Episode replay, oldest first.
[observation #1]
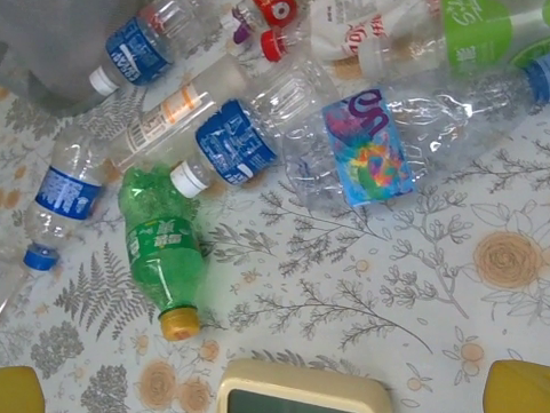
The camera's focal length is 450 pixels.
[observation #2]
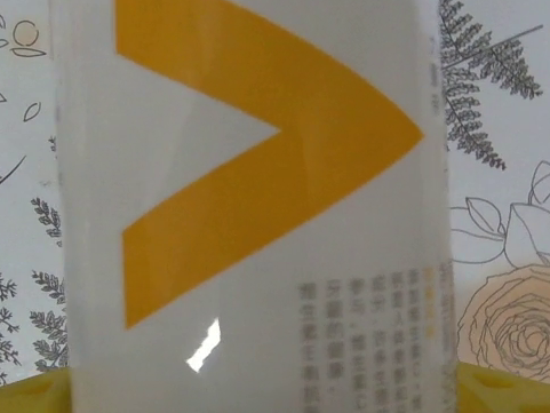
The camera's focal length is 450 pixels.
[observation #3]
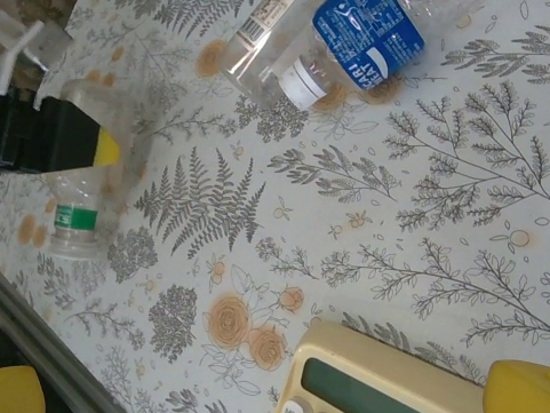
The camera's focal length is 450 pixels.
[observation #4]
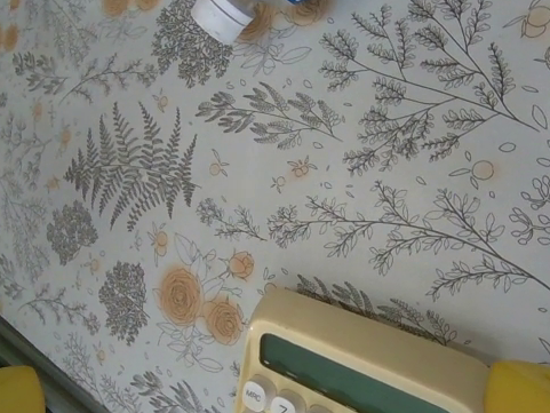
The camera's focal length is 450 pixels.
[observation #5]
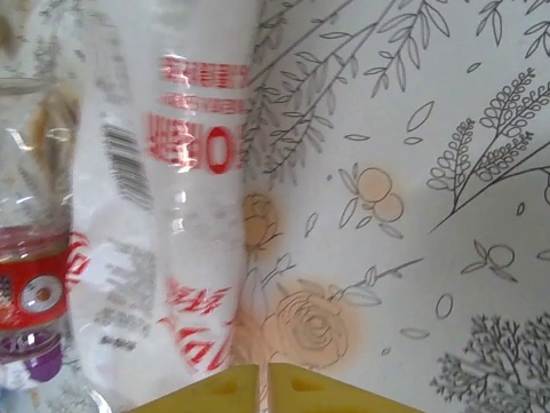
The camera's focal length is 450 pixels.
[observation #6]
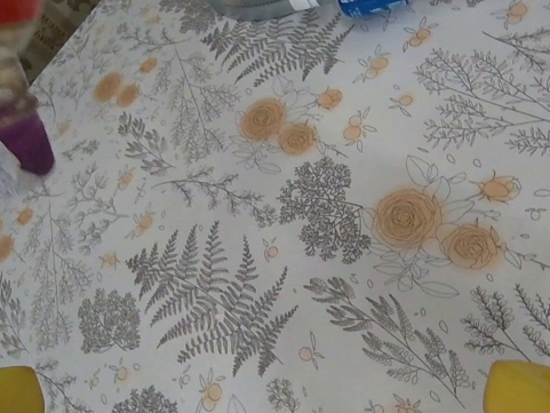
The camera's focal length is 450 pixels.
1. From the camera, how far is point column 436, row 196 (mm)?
278 millimeters
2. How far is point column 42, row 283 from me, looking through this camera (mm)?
397 millimeters
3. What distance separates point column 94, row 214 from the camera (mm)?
406 millimeters
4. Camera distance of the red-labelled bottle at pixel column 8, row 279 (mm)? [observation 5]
182 millimeters
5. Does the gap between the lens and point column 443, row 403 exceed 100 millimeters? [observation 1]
Yes
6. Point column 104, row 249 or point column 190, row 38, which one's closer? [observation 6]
Point column 104, row 249
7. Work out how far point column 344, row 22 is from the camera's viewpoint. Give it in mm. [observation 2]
62 millimeters
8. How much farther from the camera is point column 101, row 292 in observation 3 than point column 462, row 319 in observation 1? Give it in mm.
135 millimeters
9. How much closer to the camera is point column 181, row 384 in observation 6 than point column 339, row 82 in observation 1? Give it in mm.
117 millimeters
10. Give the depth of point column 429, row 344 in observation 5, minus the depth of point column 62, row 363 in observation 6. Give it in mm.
-225 millimeters
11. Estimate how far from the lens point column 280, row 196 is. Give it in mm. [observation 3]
340 millimeters
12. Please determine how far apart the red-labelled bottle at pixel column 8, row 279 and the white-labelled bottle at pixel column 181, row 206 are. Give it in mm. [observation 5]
108 millimeters
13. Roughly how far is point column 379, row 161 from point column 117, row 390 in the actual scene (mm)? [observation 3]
293 millimeters
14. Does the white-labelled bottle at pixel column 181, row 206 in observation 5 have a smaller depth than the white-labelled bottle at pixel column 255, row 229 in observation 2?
No
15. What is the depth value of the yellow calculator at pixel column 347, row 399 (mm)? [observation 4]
212 millimeters
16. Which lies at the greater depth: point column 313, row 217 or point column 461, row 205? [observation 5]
Point column 313, row 217
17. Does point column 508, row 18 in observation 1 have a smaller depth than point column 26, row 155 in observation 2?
No
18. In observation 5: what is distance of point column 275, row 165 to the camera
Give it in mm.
145 millimeters
